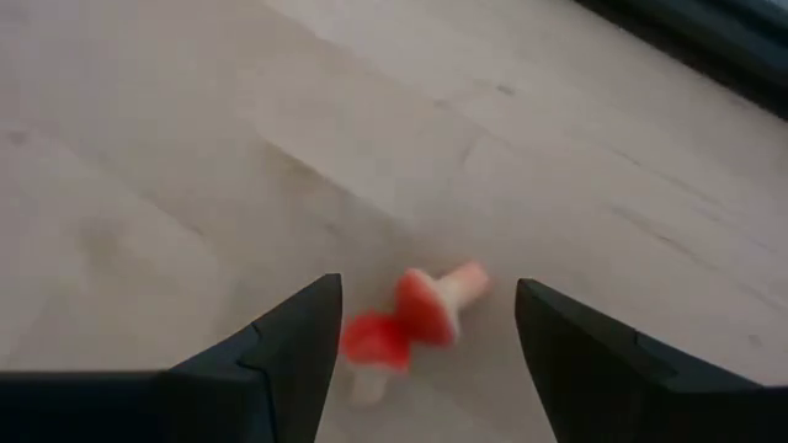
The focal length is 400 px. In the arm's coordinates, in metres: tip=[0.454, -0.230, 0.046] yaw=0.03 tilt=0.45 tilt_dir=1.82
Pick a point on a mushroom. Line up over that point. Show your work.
Mushroom: pixel (434, 300)
Spot straight below the gripper: (434, 283)
Offset right in the image ≈ 0.000 m
Offset up in the image ≈ -0.006 m
Image right, in the arm's axes = (cos(yaw), sin(yaw)) = (cos(0.03), sin(0.03)) = (1.000, 0.030)
Image up, in the arm's axes = (-sin(yaw), cos(yaw)) = (-0.030, 1.000)
Move = offset right × image right + offset up × image up = 0.000 × (1.000, 0.030) + (-0.006) × (-0.030, 1.000) = (0.000, -0.006) m
Goal = tip + move = (0.454, -0.230) + (0.000, -0.006) = (0.454, -0.236) m
Length of the move = √(0.000² + (-0.006)²) = 0.006 m
Lined up before the move (within 0.02 m)? 0.006 < 0.02, so yes
